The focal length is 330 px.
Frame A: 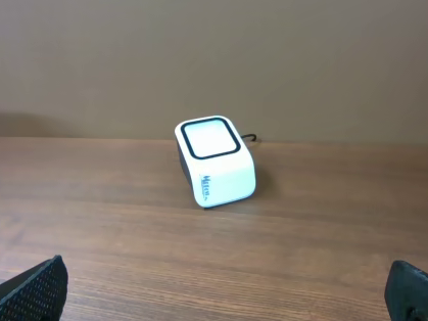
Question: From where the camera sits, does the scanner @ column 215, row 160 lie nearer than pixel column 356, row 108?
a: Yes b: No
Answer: a

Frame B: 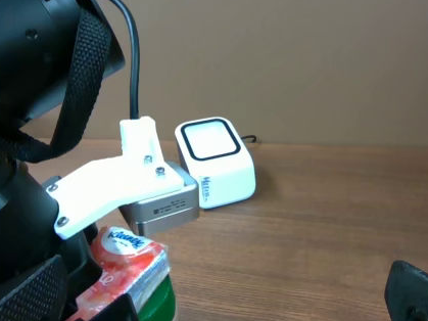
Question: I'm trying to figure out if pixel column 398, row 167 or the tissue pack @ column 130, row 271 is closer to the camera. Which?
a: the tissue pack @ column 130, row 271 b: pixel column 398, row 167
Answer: a

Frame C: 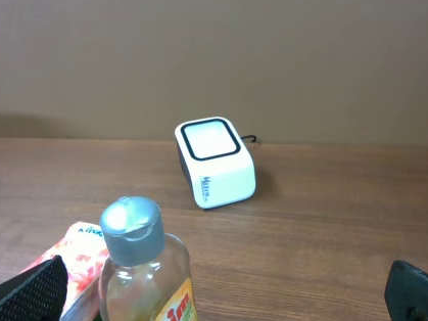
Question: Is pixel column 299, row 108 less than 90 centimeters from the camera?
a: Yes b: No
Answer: a

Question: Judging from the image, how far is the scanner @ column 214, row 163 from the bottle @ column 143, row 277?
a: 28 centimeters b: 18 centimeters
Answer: a

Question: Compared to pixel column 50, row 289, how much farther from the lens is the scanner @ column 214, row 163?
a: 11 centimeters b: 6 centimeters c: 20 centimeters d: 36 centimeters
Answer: d

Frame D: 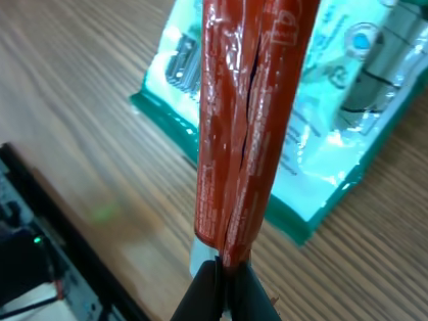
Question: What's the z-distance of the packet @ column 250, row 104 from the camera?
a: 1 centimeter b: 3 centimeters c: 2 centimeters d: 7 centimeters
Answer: d

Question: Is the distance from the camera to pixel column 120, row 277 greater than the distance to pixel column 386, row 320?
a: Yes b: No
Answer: a

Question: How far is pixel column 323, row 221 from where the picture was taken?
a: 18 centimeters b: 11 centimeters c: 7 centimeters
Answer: a

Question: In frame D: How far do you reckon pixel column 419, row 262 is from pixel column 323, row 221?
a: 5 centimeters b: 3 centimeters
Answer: a

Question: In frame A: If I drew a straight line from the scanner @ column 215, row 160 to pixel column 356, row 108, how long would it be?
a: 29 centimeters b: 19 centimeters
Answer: a

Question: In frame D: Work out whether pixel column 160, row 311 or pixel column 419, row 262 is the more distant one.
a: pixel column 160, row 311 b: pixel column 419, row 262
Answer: a

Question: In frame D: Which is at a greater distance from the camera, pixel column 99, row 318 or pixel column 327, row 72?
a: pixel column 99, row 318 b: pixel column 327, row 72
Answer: a

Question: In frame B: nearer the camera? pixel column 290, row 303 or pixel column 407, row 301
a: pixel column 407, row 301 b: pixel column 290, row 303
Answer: a

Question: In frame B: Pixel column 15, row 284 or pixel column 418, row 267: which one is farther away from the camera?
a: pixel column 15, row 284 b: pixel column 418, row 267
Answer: b

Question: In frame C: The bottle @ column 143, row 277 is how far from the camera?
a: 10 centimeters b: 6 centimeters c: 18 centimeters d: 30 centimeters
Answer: c

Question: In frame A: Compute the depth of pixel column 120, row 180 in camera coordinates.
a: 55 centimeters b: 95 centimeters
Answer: a

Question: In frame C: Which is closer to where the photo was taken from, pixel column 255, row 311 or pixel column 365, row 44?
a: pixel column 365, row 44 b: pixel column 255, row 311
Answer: b

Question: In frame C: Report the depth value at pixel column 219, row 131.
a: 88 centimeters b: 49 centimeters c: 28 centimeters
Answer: b

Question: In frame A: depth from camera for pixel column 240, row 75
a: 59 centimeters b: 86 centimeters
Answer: a

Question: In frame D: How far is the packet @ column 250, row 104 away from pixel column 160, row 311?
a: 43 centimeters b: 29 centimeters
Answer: b

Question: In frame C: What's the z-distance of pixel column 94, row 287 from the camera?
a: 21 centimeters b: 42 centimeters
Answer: a

